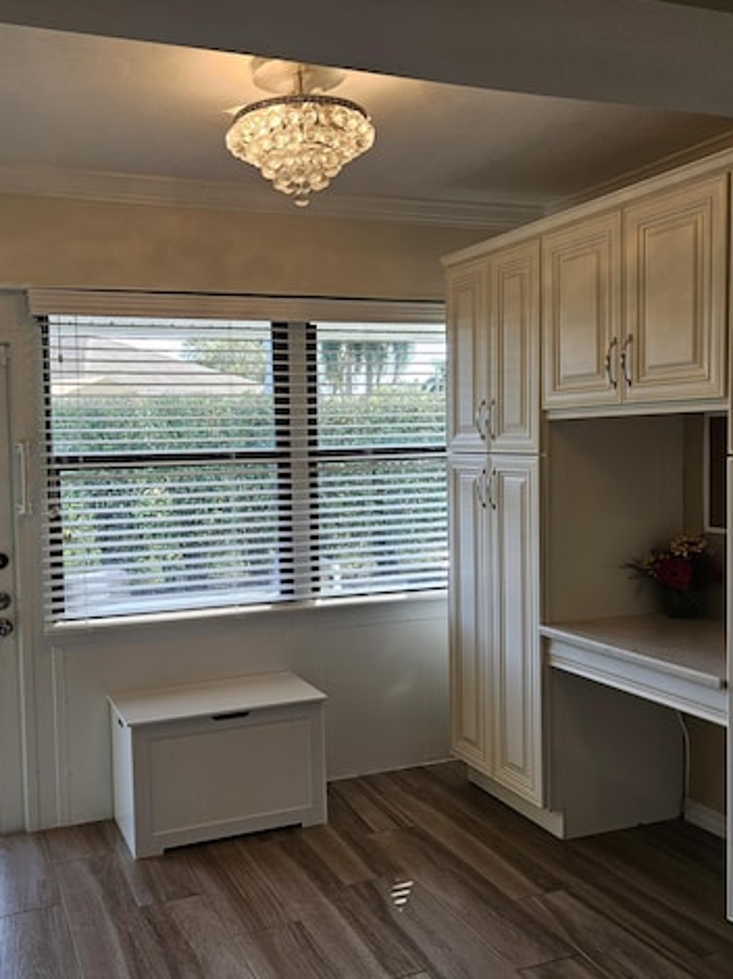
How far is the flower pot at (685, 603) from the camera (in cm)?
327.9
